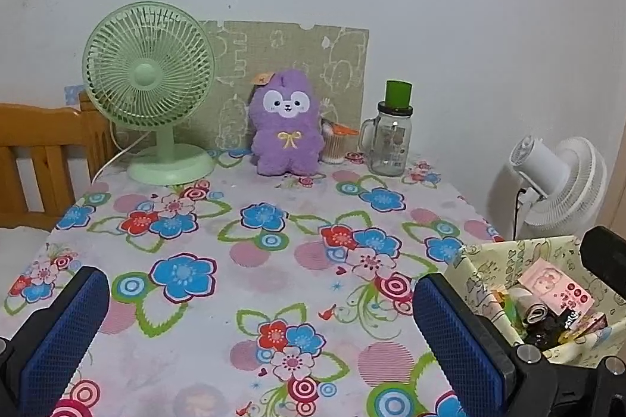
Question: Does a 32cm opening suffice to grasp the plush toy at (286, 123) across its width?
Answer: Yes

